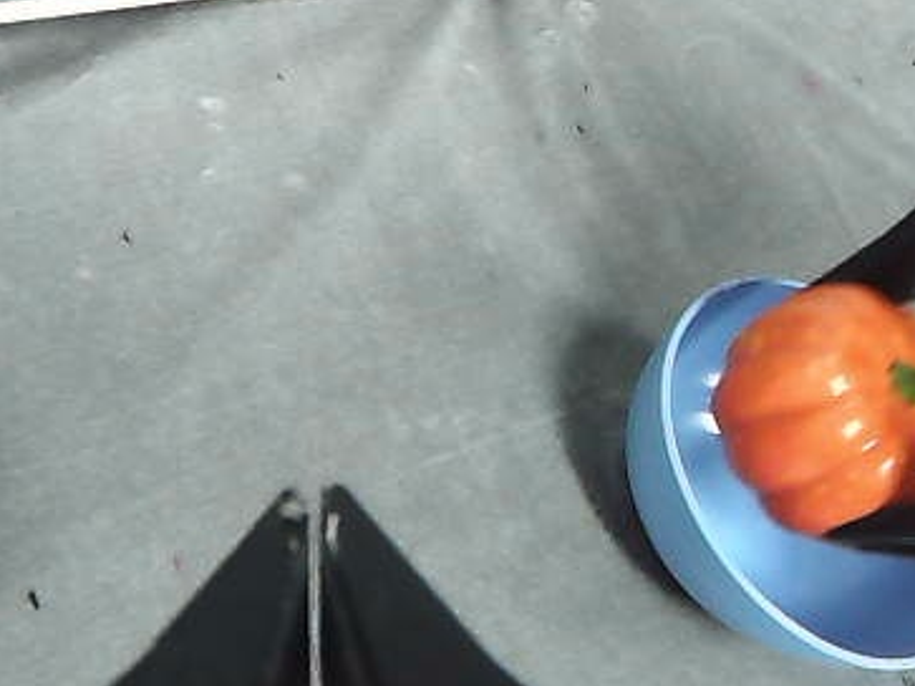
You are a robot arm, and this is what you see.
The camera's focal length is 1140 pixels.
Give the horizontal offset in the image from the fingertips to the orange pumpkin at pixel (x=843, y=412). Reply in plain English.

Lining my fingers up with the orange pumpkin at pixel (x=843, y=412) takes a sideways move of 0.154 metres right.

What's the along-axis gap between the gripper tips and the blue bowl at pixel (x=815, y=598)? Reply in plain English.

For the fingertips to be even with the blue bowl at pixel (x=815, y=598), the arm must advance 0.233 metres.

The orange pumpkin at pixel (x=843, y=412): still ahead of the fingertips after they advance 0.1 metres in the direction they face?

Yes.

